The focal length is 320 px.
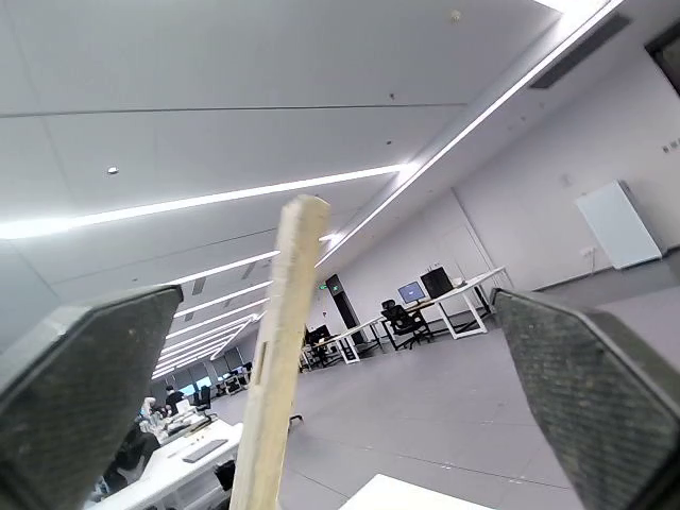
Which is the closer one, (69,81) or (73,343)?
(73,343)

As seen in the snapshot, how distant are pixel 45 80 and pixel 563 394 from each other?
2.338 m

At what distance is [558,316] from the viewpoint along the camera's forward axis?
6.7cm

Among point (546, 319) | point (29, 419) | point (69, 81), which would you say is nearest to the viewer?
point (29, 419)

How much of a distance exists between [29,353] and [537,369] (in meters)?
0.098

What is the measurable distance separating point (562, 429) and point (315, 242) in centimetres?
7.0

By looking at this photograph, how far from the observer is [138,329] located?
75 mm

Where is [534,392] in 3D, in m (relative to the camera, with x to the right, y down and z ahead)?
(0.046, 0.028, 0.076)

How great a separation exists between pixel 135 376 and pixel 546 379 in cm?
9.2

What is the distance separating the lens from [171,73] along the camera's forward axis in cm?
182.5

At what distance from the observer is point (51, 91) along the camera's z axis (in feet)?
5.362

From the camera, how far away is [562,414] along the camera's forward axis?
0.216ft

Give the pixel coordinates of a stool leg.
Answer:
[279, 361]

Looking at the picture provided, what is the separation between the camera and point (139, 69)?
173.0 cm

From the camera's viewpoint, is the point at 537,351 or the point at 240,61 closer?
the point at 537,351

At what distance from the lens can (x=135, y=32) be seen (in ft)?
5.108

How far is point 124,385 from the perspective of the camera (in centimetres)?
7.0

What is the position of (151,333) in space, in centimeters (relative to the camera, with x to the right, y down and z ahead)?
(-4.6, 1.5, 8.0)
